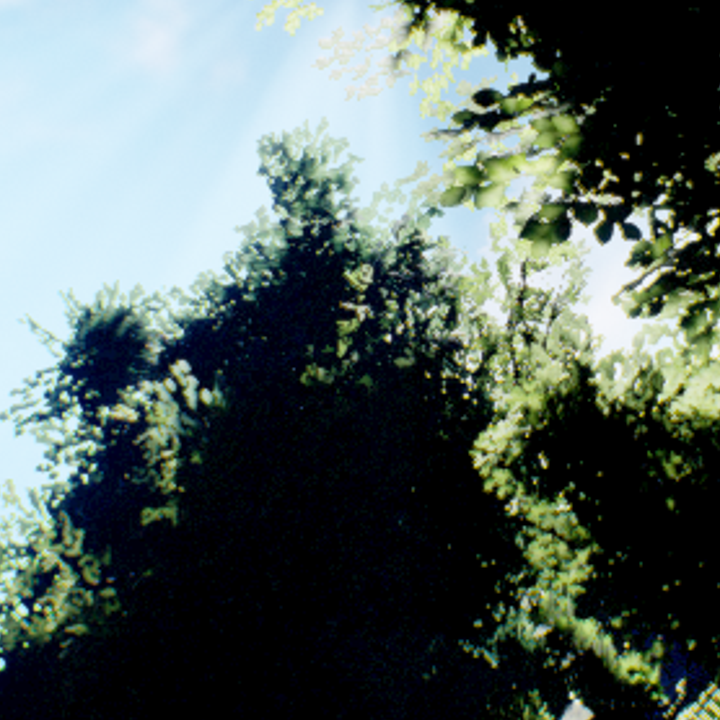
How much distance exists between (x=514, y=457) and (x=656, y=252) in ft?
26.4

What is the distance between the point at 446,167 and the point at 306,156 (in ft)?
134

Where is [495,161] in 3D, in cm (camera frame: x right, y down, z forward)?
(65, -96, 382)

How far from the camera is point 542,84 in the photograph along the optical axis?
130 inches

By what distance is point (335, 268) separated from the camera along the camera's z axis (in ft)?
140

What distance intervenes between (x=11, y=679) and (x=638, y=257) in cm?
3327

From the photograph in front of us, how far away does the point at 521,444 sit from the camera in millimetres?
12366

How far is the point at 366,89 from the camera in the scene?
19.1 ft

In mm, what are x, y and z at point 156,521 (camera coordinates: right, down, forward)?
(-8764, 6768, 41043)

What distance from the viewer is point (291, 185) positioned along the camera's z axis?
44784 mm

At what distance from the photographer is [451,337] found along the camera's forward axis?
42057 mm

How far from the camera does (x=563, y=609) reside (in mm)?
71104

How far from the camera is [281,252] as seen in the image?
42.4 meters

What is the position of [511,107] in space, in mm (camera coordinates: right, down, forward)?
(745, -1254, 3873)

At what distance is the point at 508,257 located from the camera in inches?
1186
